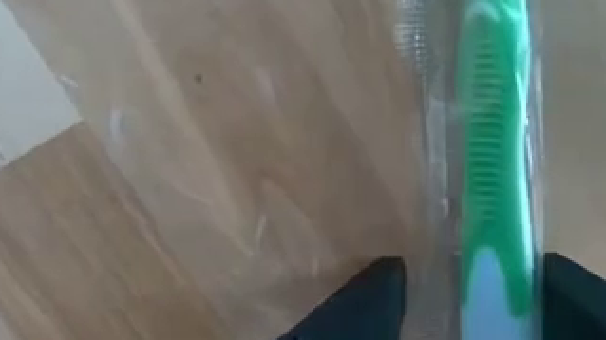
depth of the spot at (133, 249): 10.1 centimeters
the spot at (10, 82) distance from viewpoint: 9.7 centimeters
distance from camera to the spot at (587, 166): 9.1 centimeters
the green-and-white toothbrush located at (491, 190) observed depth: 8.7 centimeters
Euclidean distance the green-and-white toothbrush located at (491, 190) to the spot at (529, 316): 2.1 centimeters
